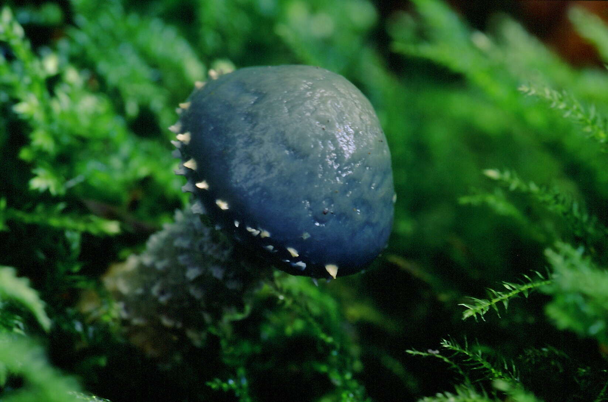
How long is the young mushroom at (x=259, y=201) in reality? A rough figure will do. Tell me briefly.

It measures roughly 38 mm.

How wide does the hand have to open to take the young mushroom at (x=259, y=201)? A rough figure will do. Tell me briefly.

Best guess: 26 mm.

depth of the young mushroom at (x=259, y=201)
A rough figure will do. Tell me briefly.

Around 58 mm.

